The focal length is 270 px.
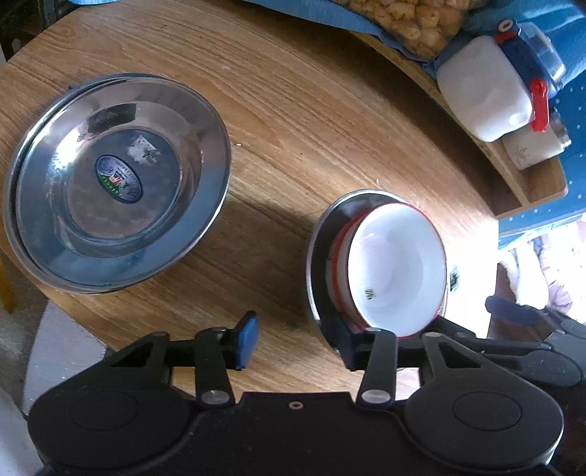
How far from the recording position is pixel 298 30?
0.276 meters

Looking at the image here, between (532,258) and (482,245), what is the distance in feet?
3.063

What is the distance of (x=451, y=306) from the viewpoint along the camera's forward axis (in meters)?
0.273

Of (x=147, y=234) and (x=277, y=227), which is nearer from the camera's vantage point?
(x=147, y=234)

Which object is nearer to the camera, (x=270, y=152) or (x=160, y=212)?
(x=160, y=212)

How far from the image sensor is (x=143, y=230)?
0.166 m

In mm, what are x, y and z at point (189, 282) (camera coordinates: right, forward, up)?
(-74, 180, -21)

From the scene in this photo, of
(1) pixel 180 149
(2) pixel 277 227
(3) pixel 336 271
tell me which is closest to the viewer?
(3) pixel 336 271

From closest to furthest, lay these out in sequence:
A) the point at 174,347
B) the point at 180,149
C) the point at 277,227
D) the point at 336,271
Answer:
1. the point at 174,347
2. the point at 336,271
3. the point at 180,149
4. the point at 277,227

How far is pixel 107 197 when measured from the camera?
6.28 inches

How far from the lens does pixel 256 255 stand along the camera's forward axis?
20.2 cm

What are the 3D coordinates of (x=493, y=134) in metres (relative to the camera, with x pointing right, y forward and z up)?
(0.226, 0.236, 0.135)

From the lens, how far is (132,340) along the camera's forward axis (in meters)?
0.156

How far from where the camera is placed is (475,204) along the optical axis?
1.104 feet

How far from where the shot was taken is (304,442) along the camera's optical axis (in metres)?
0.047

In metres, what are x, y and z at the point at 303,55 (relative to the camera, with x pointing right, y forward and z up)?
(0.007, 0.268, 0.235)

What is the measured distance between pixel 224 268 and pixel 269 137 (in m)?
0.121

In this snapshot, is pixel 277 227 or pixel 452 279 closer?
pixel 277 227

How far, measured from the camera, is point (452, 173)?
32.6 cm

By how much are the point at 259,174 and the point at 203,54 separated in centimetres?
15.5

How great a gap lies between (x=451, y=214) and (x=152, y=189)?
32.4 cm

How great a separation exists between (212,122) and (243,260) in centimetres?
10.2

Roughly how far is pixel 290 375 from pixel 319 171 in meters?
0.173
